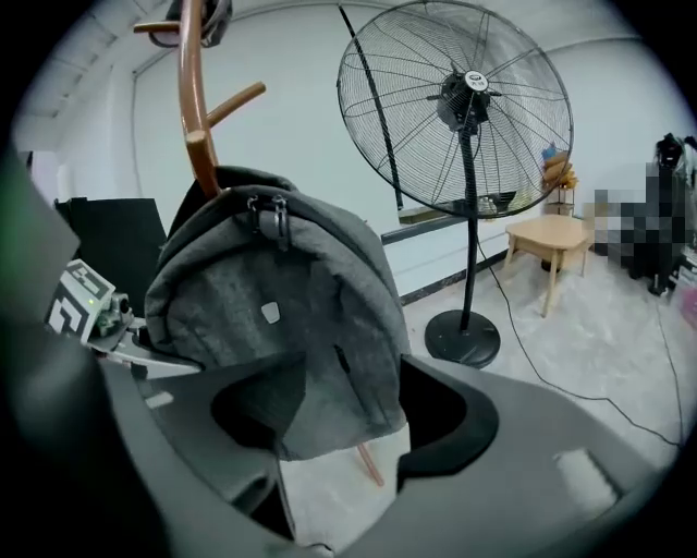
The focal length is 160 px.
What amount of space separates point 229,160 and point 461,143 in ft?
3.887

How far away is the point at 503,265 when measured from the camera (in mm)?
1201

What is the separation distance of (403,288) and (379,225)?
1.555ft

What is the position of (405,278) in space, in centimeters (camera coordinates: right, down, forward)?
(36.9, 1.7, 107.8)

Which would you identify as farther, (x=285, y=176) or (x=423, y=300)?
(x=423, y=300)

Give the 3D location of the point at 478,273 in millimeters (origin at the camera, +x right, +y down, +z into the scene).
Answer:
(1127, -25, 1241)

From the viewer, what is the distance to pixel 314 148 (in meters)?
0.843

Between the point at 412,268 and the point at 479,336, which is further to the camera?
the point at 412,268

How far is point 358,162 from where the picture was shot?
36.73 inches

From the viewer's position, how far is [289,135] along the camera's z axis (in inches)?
30.55

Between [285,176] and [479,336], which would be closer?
[479,336]

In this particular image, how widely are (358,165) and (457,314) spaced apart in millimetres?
1124

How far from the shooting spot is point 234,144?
27.96 inches

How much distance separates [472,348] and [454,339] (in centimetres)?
10.0

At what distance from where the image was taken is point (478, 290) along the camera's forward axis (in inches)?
42.51

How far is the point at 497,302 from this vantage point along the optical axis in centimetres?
93.0

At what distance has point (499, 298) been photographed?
0.954m

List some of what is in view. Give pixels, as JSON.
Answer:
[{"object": "wooden stool", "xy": [550, 234]}]
